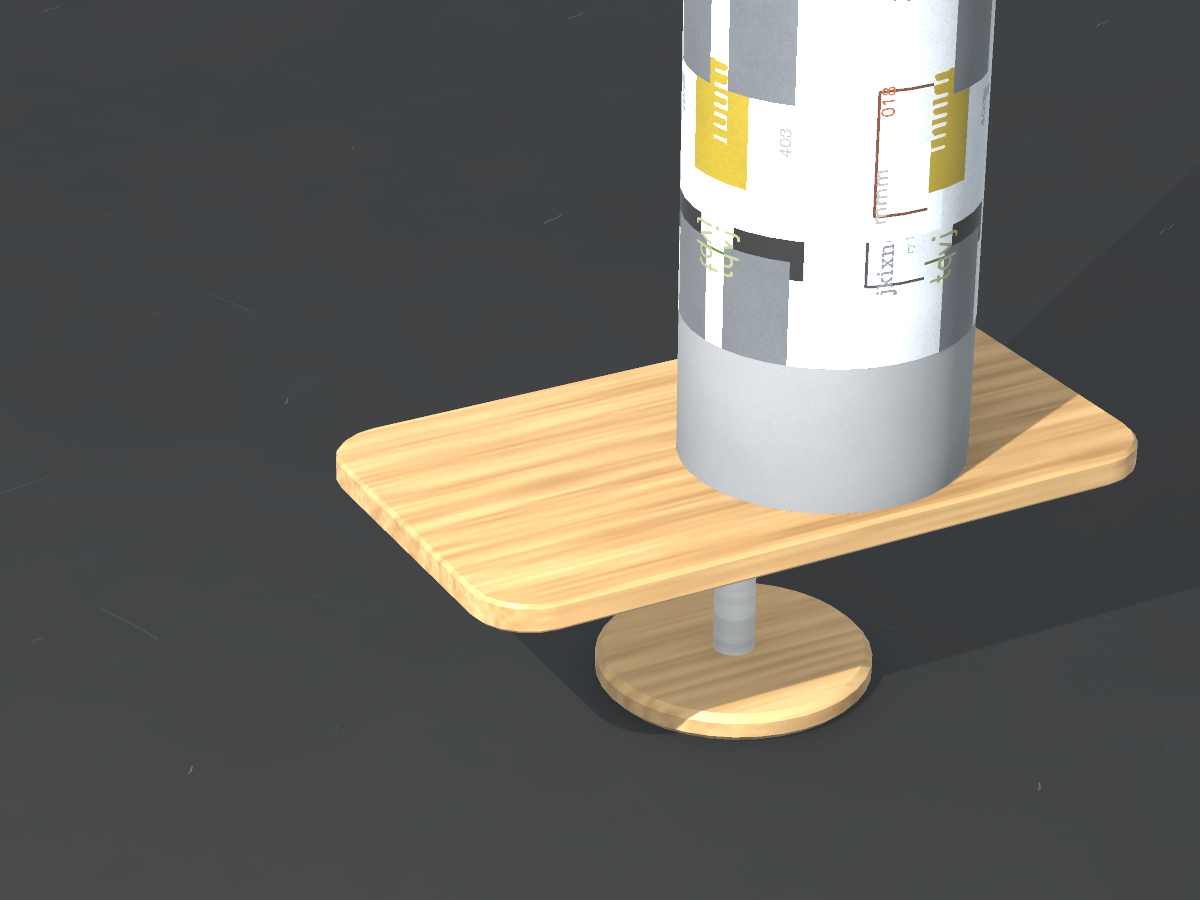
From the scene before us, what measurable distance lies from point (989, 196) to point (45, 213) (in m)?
0.339

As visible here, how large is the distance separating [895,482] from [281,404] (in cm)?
27.5

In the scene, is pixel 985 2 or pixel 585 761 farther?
pixel 585 761

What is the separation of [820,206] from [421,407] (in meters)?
0.275

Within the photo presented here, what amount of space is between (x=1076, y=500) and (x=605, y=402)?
0.175 metres

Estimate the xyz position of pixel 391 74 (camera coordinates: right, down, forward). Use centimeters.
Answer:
(-8.2, -14.8, 131.3)

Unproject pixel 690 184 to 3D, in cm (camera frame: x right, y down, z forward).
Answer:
(2.2, -6.6, 82.1)

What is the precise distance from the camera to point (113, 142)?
1.246 meters

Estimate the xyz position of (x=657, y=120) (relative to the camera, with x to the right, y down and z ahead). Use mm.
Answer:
(22, -126, 1269)

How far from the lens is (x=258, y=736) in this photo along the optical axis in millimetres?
869

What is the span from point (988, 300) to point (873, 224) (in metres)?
0.328

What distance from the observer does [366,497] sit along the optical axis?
84.6 centimetres

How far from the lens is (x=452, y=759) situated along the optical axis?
859 mm

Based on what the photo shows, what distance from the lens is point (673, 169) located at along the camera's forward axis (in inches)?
48.20

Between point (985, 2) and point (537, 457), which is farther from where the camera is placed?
point (537, 457)

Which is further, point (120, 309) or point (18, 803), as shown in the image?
point (120, 309)

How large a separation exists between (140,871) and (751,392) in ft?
0.625

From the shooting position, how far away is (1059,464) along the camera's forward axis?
85.9 cm

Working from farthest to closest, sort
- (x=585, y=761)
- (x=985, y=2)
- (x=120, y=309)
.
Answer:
(x=120, y=309)
(x=585, y=761)
(x=985, y=2)

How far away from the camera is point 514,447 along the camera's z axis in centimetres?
86.6

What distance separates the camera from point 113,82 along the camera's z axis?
130.3cm

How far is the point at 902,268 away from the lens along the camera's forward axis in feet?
2.647

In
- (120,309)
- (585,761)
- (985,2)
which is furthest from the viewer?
(120,309)
